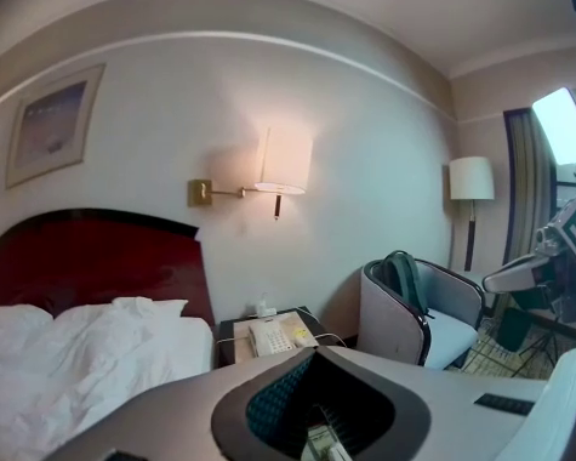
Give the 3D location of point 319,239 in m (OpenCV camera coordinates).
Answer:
(0.187, 0.053, 1.087)

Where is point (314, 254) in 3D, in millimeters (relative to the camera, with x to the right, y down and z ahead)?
(158, 141, 1086)

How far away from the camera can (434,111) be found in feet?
4.430

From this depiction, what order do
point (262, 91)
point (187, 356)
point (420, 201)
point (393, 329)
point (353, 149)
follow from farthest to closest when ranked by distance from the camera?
point (420, 201) > point (353, 149) > point (262, 91) > point (393, 329) > point (187, 356)

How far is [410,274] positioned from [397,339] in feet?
1.473

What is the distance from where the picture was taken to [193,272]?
0.877 meters

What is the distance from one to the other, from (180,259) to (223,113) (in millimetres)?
766

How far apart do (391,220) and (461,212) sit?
1.193 meters

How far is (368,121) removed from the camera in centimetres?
113.0

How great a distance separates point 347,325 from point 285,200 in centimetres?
100.8

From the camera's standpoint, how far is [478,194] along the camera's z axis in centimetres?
108.1

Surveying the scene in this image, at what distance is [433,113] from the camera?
4.419ft

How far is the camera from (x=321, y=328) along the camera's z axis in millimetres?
821

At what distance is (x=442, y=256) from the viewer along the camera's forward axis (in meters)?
1.528

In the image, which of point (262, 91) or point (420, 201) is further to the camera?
point (420, 201)

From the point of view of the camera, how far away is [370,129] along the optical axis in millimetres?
1140

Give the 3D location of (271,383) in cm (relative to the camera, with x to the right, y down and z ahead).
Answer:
(-0.9, 6.2, 6.0)

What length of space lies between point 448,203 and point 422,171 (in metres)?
0.561

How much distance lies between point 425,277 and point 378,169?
0.886 m

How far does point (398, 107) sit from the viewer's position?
1.207 meters

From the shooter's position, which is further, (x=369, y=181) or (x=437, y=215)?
(x=437, y=215)

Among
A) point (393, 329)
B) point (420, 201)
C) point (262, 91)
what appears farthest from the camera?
point (420, 201)

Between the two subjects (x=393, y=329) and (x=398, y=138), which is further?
(x=398, y=138)
